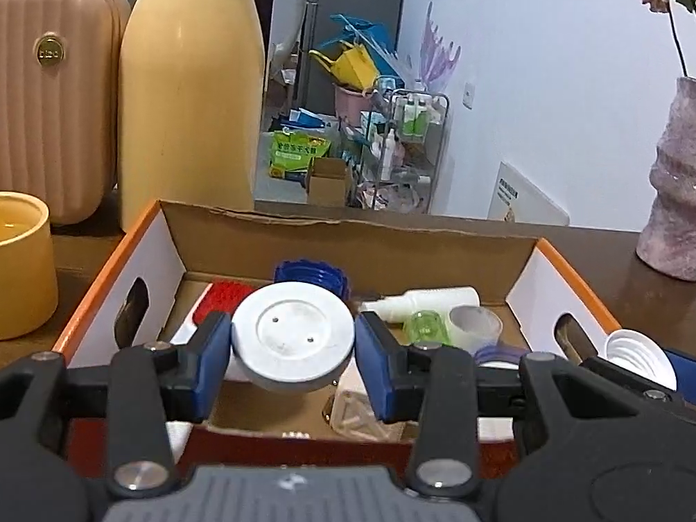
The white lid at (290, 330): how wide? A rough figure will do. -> 0.03 meters
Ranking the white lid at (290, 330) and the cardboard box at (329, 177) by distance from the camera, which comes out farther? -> the cardboard box
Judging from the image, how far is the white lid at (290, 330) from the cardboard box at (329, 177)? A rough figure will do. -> 2.08 meters
